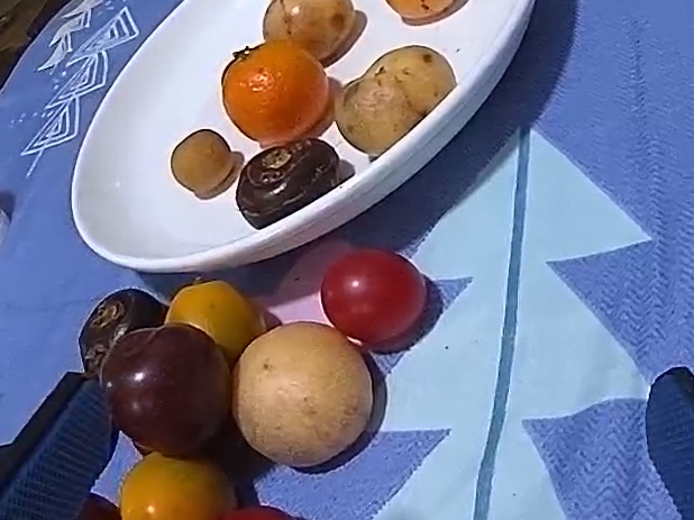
Operator: If the dark plum were knocked directly away from the tan round fruit at pixel [303, 394], would it slide toward the right or left edge of the picture?
Robot: Left.
Operator: For an arm entering from the left edge of the camera's view, which of the tan round fruit at pixel [303, 394] or the dark plum is first in line?
Robot: The dark plum.
